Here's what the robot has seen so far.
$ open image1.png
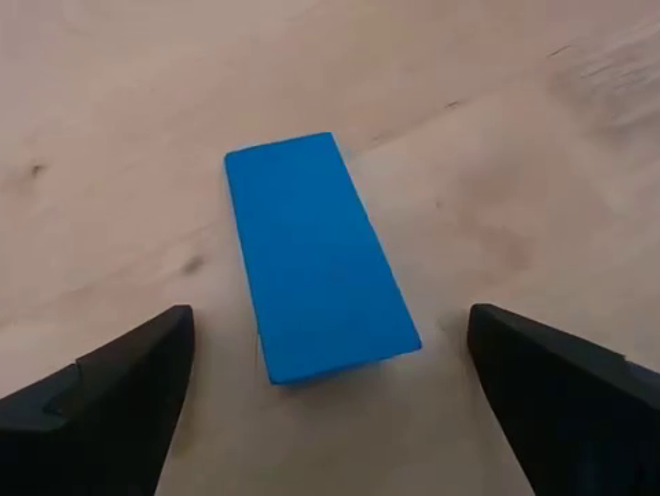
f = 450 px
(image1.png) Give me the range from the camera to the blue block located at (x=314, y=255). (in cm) 9.6 centimeters
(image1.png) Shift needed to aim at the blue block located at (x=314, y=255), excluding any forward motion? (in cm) left by 0.4 centimeters, up by 2.2 centimeters
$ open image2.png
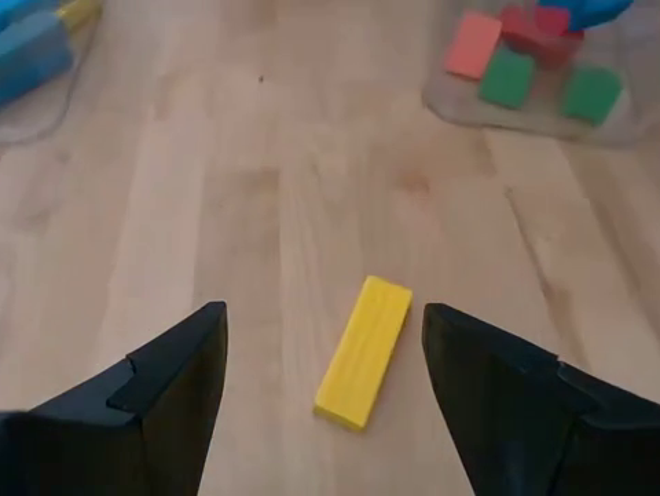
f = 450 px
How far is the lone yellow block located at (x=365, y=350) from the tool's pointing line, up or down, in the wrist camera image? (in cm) down by 5.8 centimeters
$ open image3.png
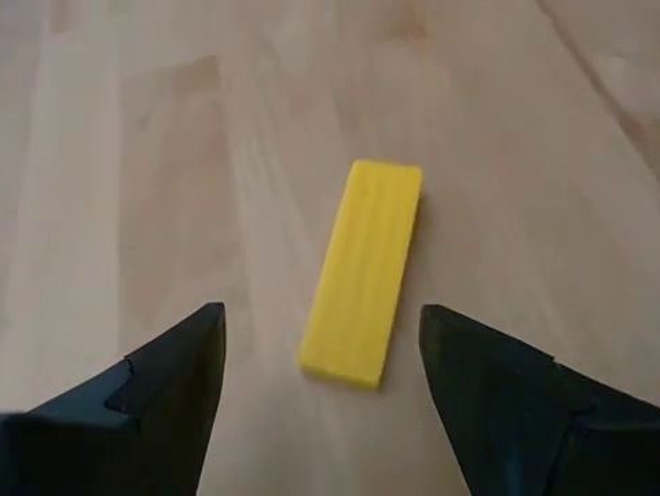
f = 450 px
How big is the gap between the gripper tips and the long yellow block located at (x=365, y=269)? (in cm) 3.2 centimeters
